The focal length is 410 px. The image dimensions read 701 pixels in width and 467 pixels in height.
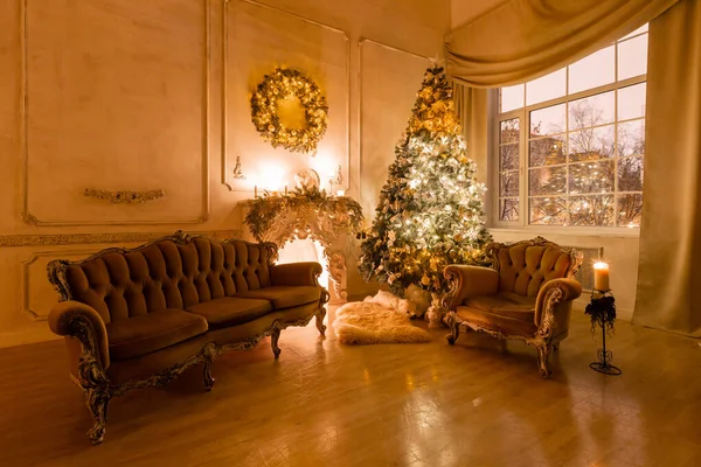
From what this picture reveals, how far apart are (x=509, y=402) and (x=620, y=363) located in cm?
130

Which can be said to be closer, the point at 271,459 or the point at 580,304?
the point at 271,459

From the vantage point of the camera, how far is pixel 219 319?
292 centimetres

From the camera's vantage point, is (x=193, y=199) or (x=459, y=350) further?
(x=193, y=199)

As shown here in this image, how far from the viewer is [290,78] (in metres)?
5.22

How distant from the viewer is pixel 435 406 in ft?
8.16

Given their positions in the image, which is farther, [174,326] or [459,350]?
[459,350]

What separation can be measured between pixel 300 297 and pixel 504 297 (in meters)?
1.80

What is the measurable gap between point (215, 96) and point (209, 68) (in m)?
0.31

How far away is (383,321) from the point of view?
4293 mm

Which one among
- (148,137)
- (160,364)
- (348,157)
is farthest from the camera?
(348,157)

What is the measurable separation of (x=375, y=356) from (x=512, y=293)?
141 centimetres

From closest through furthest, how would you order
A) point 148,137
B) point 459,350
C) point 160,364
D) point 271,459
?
point 271,459 < point 160,364 < point 459,350 < point 148,137

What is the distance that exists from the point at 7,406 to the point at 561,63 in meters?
6.05

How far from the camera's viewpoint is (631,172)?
4777mm

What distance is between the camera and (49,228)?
3852 mm

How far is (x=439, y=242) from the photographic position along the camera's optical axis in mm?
4750

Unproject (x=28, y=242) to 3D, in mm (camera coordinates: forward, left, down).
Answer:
(3762, 2936, 80)

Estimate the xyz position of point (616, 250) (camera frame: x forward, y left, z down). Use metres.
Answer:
(4.67, -3.01, 0.19)

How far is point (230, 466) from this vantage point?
1.91 m

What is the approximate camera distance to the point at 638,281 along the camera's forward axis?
14.2 ft

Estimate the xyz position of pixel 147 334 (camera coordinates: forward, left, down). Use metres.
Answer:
(2.44, 1.20, 0.60)

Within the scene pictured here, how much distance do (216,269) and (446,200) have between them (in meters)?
2.70
